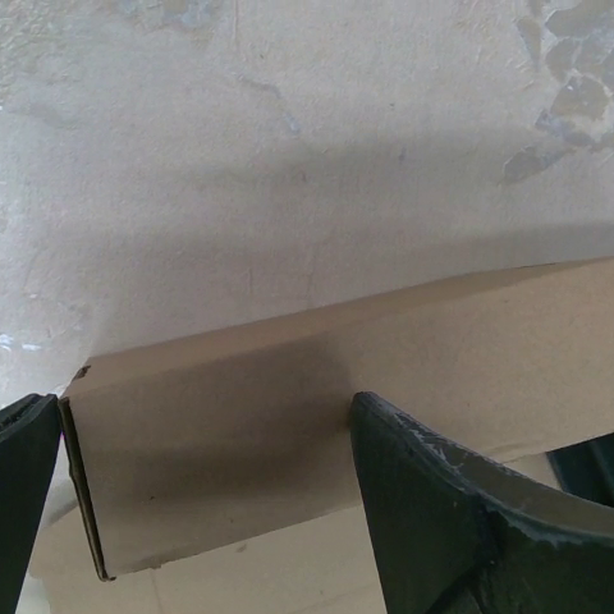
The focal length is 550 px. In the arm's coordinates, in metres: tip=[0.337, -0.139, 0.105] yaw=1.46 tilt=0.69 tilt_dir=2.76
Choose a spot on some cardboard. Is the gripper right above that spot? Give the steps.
Cardboard: at (519, 354)
Going straight down, the gripper lands at: (203, 405)
Gap right in the image ~ 0.092 m
Gap up in the image ~ 0.011 m
Image right, in the arm's axes = (cos(yaw), sin(yaw)) = (cos(1.46), sin(1.46)) = (0.111, 0.994)
Image up, in the arm's axes = (-sin(yaw), cos(yaw)) = (-0.994, 0.111)
Move = gap right * image right + gap up * image up = 0.092 * (0.111, 0.994) + 0.011 * (-0.994, 0.111) = (-0.001, 0.093) m
New position = tip + move = (0.337, -0.139) + (-0.001, 0.093) = (0.336, -0.046) m
Distance to move = sqrt((-0.001)**2 + 0.093**2) = 0.093 m
Lined up (within 0.02 m)? 0.093 >= 0.02, so no
